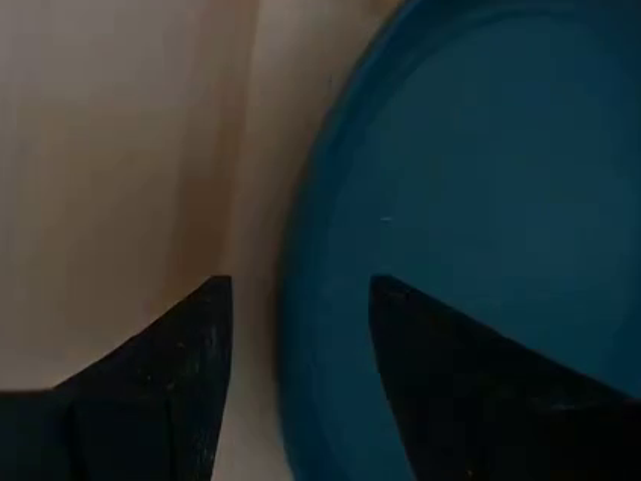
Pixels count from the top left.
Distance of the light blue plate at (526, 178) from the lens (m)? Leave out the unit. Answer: 0.151
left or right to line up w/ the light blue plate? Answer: right
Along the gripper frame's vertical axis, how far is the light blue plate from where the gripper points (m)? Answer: up by 0.014
